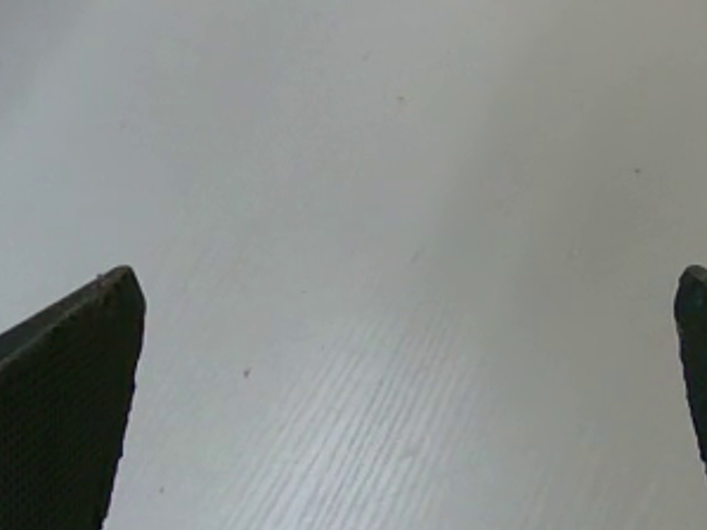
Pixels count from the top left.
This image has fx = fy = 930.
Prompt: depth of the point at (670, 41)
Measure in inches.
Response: 14.9 in or so.

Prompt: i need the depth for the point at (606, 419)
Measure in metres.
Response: The depth is 0.353 m.

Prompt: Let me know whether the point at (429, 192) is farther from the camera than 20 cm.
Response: yes

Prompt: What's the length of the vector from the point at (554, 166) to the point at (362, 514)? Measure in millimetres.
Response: Best guess: 160 mm.

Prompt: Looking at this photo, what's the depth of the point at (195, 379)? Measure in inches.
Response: Estimated at 16.1 in.

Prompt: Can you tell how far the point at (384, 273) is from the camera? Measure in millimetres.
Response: Looks like 394 mm.

